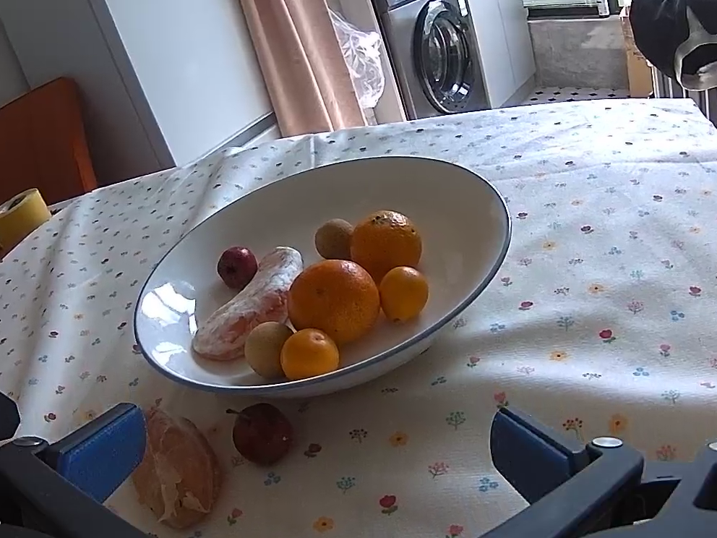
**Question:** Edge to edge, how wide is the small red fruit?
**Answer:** Approx. 1.1 inches

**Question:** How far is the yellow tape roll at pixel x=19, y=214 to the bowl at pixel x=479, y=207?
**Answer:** Approx. 21.7 inches

